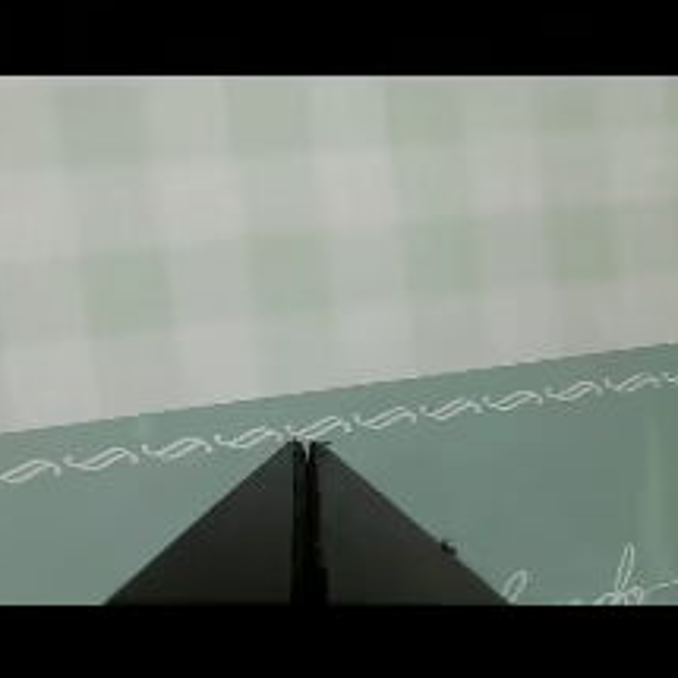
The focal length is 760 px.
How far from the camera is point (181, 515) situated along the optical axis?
0.36m

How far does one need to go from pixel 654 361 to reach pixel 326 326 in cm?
18.3

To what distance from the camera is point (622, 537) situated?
1.354 ft

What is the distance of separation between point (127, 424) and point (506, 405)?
190 mm

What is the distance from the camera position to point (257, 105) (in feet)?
1.18

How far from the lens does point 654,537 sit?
417 mm

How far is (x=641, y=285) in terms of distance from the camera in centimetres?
41.1

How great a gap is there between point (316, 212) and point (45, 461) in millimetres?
172

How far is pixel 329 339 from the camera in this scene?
1.217 feet

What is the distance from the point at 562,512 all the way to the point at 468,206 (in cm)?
16.9

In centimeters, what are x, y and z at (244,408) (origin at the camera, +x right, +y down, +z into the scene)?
(-4.5, 3.3, 36.2)

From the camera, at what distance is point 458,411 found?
0.39 m

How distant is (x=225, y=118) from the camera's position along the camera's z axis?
0.36 meters

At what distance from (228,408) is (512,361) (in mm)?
148

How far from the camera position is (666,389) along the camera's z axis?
417 mm

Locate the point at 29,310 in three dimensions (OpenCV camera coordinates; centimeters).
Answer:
(-13.9, -1.3, 33.8)

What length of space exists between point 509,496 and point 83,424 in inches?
8.54

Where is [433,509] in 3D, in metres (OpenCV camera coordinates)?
(0.048, 0.087, 0.387)
